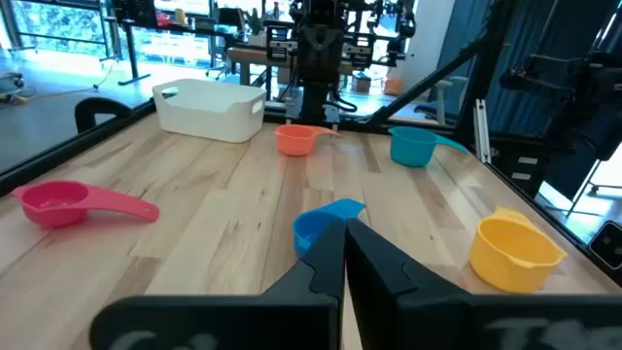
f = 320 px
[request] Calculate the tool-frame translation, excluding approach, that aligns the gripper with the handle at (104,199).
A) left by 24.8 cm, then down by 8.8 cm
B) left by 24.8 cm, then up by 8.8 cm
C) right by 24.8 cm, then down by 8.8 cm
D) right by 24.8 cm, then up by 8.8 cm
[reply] A
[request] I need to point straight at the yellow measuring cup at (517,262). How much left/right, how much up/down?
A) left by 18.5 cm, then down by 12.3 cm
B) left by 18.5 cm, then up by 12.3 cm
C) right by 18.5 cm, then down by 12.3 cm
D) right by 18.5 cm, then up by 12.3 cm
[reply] C
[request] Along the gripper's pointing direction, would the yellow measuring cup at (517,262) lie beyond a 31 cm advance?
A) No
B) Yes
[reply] A
